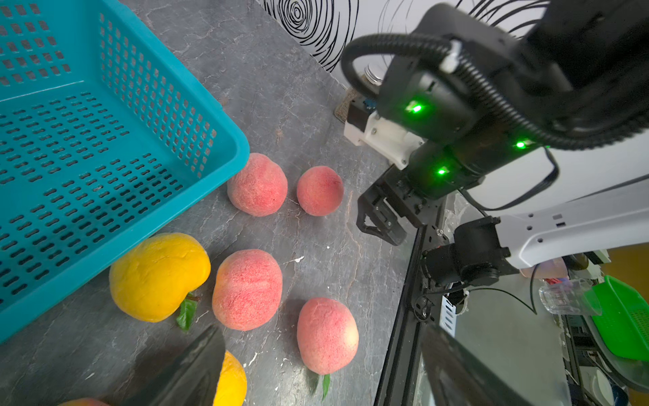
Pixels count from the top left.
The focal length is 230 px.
If an object sitting exactly at the photo's centre swapped places with the basket at 120,141, which way would that object move, left or right?
A. left
B. right
A
Dragging the basket at 120,141 to the right in the image: toward the centre or away from the centre?
A. away from the centre
B. toward the centre
B
